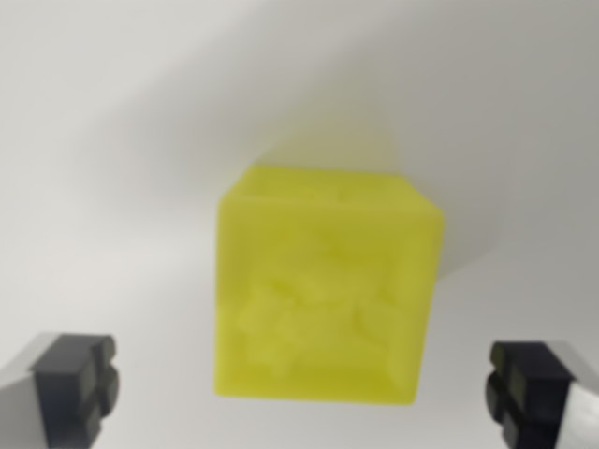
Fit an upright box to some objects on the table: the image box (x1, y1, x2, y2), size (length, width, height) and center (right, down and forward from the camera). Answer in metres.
- yellow cube block: [215, 166, 443, 404], [0.052, 0.051, 0.055], [0.006, 0.013, 0.139] m

